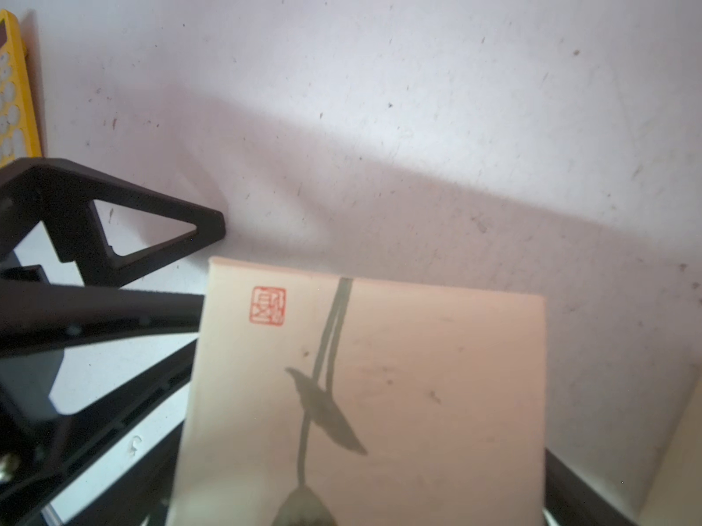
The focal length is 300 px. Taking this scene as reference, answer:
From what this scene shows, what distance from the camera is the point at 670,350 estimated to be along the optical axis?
10.2cm

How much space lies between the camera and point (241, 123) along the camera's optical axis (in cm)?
16.9

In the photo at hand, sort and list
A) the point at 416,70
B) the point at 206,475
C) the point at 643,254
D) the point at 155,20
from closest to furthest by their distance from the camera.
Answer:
the point at 206,475
the point at 643,254
the point at 416,70
the point at 155,20

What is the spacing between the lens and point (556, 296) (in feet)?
0.371

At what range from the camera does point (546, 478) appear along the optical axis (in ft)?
0.234

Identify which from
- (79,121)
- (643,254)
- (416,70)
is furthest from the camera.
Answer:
(79,121)

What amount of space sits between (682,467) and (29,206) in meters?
0.266

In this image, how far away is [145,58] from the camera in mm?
204

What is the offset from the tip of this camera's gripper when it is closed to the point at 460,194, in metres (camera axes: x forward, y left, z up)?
(0.029, -0.047, 0.077)

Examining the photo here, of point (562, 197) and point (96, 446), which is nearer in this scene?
point (96, 446)

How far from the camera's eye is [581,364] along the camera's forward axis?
0.365 feet

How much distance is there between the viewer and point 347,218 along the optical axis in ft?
0.470

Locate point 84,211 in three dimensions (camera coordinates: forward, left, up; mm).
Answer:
(142, 130, 23)

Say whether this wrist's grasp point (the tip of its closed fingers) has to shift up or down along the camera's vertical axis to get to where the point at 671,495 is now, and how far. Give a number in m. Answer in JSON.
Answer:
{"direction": "down", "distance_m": 0.024}

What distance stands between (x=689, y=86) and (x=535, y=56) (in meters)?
0.049

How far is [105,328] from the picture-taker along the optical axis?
3.20 inches

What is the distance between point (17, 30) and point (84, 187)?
26.3 centimetres

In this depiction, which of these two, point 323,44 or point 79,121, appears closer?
point 323,44

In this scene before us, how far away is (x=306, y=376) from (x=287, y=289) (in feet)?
0.070

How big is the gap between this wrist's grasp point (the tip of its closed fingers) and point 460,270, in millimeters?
73

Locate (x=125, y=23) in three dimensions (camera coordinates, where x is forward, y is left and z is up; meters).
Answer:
(0.215, 0.166, 0.165)

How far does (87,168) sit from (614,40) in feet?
0.754

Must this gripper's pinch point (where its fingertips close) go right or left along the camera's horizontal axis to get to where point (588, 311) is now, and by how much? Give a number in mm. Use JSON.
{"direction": "right", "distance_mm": 88}

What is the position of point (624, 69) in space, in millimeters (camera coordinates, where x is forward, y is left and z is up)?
(107, -98, 65)

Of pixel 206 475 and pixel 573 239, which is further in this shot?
pixel 573 239

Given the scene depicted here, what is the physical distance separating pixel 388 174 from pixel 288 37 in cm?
9.3

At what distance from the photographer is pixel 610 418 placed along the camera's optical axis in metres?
0.109
